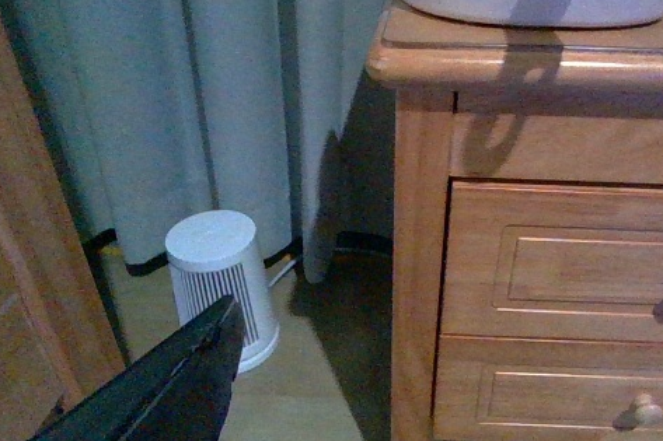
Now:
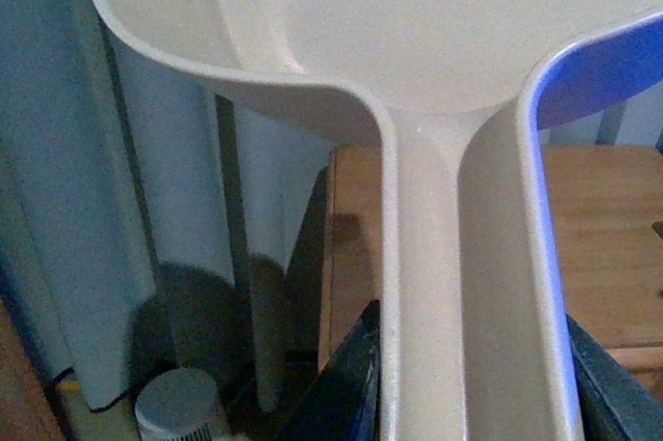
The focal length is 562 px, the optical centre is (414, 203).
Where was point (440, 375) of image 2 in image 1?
moved
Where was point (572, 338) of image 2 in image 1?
on the gripper
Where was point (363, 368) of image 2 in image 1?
on the gripper
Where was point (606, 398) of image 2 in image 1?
on the gripper
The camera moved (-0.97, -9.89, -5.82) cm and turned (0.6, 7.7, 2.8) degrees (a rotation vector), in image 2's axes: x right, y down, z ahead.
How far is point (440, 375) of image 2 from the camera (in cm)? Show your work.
In image 1: it moved, so can't triangulate
Depth ~ 8.7 cm
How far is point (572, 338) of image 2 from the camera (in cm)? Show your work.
In image 1: it moves with the camera, so can't triangulate
Depth ~ 8.7 cm
